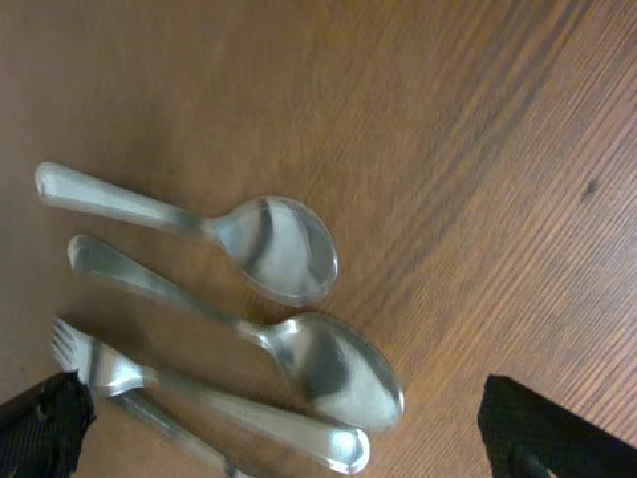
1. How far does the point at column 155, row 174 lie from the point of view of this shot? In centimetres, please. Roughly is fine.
It's roughly 22 centimetres from the lens.
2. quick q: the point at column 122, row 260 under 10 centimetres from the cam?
No.
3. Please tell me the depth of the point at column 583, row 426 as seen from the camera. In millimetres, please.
That's 72 millimetres.
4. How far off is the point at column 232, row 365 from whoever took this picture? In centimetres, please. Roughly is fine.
21 centimetres or so.
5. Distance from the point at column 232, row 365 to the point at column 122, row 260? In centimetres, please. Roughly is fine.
My estimate is 8 centimetres.
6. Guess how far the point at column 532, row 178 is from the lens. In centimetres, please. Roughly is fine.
About 17 centimetres.
